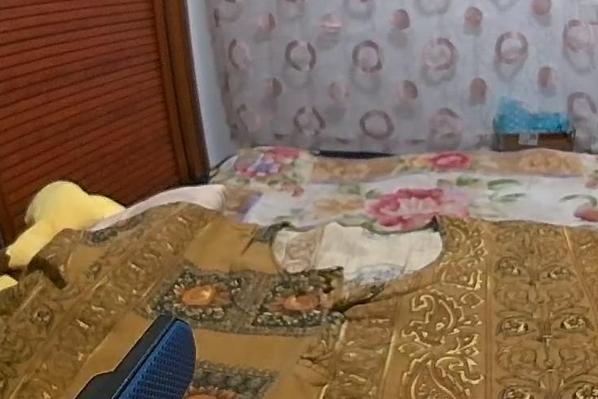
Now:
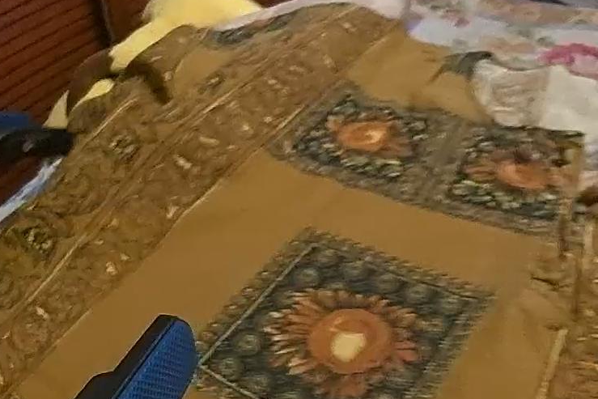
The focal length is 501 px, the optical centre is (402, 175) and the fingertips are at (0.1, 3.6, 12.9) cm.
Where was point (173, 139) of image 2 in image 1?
[74, 309]
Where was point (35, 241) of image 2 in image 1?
out of view
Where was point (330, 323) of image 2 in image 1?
out of view
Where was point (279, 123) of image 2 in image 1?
[142, 294]
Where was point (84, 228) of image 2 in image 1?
[24, 371]
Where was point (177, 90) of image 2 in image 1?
[71, 277]
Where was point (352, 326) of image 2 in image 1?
out of view
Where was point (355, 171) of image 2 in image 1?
[195, 318]
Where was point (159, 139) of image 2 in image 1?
[65, 310]
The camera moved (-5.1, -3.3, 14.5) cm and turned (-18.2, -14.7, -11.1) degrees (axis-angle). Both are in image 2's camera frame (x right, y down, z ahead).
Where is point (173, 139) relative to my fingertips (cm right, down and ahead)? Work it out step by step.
In image 1: (74, 309)
Lens distortion: too large to triangulate
Depth by eye ≈ 26.3 cm
Right of the camera ≈ -13.0 cm
Down from the camera ≈ -2.0 cm
Offset = (right, down, depth) - fingertips = (-13.0, -2.0, 26.3) - (0.1, 3.6, 12.9) = (-13.1, -5.6, 13.4) cm
Between the fingers? no
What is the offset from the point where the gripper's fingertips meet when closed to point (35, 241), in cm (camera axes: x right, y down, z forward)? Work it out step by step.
In image 1: out of view, so can't triangulate
Depth by eye ≈ 21.6 cm
Right of the camera ≈ -19.9 cm
Down from the camera ≈ 3.6 cm
Offset = (right, down, depth) - fingertips = (-19.9, 3.6, 21.6) - (0.1, 3.6, 12.9) = (-20.0, 0.0, 8.7) cm
Between the fingers? no
